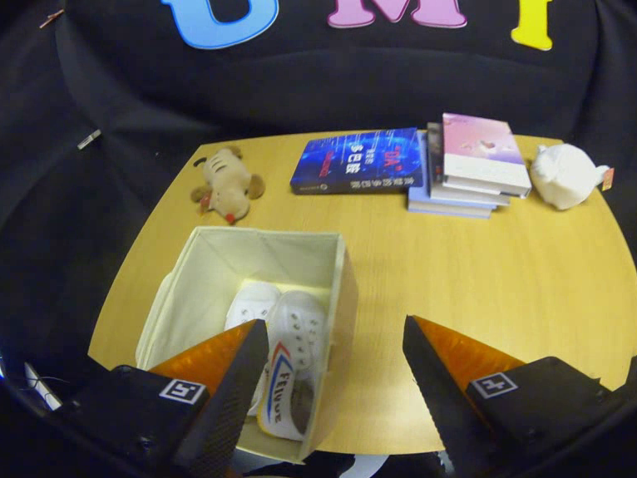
If I put my fingers on the left side of the small tan plush toy at (228, 188), from the camera's view, are they between the small tan plush toy at (228, 188) and the blue book?
(A) yes
(B) no
Answer: (B) no
If this image were projected onto a thin translucent screen, which side of the blue book would the small tan plush toy at (228, 188) seem to be on, right or left, to someone standing beside the projector?
(A) left
(B) right
Answer: (A) left
